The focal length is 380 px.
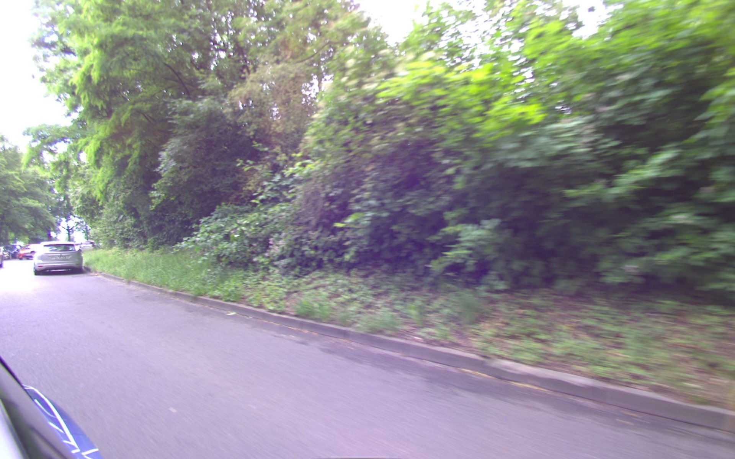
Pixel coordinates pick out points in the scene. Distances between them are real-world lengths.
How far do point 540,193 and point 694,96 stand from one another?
192 cm

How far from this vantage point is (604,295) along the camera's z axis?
452 centimetres

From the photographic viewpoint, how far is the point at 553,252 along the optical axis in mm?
5450

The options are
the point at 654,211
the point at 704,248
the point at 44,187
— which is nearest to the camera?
the point at 704,248

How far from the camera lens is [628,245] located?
4.57 meters

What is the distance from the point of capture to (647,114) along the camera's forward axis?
4909mm

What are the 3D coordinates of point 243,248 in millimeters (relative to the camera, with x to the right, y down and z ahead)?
(-2878, 492, 9300)

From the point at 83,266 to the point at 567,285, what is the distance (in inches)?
760

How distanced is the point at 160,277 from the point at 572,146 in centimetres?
1039

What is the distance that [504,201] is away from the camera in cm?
517

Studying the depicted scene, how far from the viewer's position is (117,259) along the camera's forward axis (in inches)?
703

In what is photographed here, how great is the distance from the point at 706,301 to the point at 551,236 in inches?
73.5

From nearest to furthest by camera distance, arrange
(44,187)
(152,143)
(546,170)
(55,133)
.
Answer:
(546,170) → (152,143) → (55,133) → (44,187)

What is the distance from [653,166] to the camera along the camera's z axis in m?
4.76

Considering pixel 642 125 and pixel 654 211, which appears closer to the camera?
pixel 654 211

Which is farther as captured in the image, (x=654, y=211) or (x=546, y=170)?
(x=546, y=170)

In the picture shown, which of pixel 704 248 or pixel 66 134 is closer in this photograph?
pixel 704 248

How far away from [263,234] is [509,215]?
19.3ft

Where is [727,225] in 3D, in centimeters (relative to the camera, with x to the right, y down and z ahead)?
(408, -3, 427)

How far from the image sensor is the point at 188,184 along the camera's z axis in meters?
13.8

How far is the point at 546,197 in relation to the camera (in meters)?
4.91

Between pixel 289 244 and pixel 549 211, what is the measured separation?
5.06 m

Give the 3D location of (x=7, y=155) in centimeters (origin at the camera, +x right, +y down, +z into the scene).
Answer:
(-4015, -797, 4326)
